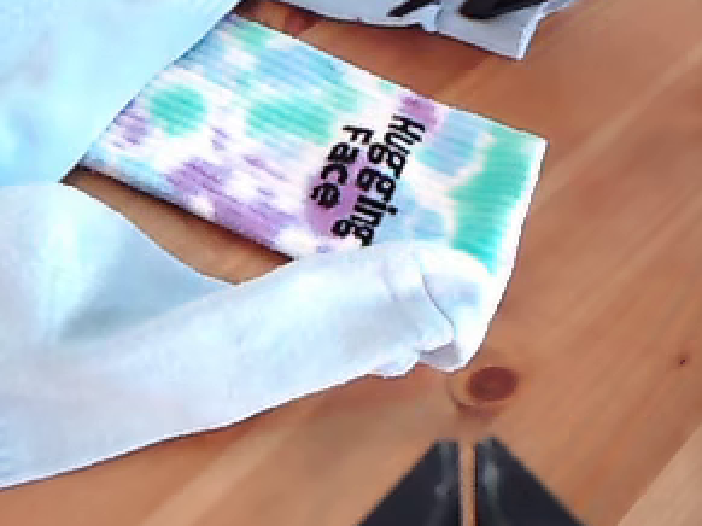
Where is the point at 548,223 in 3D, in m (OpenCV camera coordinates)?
(0.066, -0.013, 0.361)

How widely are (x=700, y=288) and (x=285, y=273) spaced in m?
0.157

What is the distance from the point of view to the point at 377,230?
335 millimetres

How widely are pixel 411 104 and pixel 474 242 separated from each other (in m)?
0.056

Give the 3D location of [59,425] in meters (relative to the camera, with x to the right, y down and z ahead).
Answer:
(-0.073, 0.041, 0.284)

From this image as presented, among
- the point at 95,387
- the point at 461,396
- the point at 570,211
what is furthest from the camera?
the point at 570,211

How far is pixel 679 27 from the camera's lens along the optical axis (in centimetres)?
41.5

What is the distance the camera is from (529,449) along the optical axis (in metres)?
0.324

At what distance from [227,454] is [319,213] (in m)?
0.079

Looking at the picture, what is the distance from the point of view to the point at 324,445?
0.311 metres

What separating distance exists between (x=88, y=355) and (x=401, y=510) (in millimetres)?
180

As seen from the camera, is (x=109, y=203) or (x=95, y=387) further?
(x=109, y=203)

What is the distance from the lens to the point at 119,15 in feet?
1.091

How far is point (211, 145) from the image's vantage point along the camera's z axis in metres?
0.340

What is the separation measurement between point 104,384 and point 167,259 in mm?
39

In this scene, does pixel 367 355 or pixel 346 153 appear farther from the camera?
pixel 346 153

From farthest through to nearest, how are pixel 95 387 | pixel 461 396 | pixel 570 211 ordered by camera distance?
pixel 570 211 → pixel 461 396 → pixel 95 387

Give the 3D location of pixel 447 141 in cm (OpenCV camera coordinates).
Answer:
(3.2, -4.0, 35.4)

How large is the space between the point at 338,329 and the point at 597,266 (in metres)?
0.110

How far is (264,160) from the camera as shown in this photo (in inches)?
13.46

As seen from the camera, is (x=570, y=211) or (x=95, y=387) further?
(x=570, y=211)

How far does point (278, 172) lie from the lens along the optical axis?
1.119ft

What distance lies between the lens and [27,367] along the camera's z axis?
27.7cm
